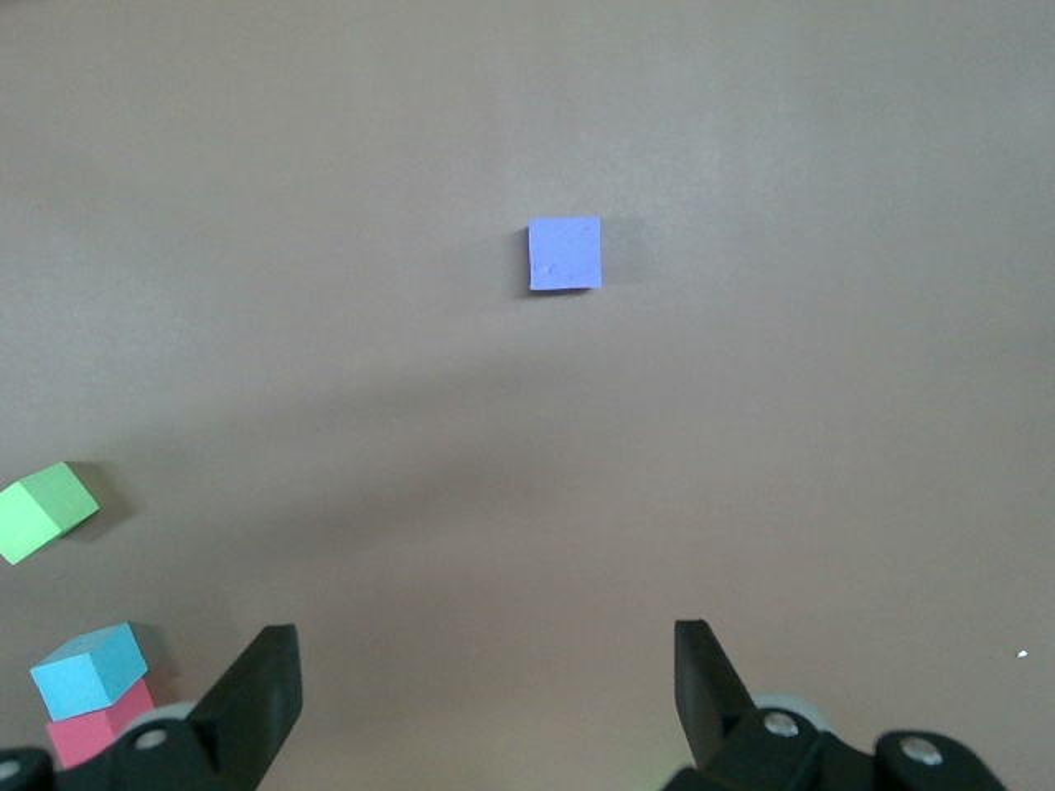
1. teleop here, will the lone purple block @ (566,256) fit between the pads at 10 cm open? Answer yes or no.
Yes.
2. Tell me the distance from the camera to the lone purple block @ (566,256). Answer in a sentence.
The estimated depth of the lone purple block @ (566,256) from the camera is 53.5 cm.
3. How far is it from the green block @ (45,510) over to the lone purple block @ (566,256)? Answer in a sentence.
The lone purple block @ (566,256) lies at a distance from the green block @ (45,510) of about 52.5 cm.
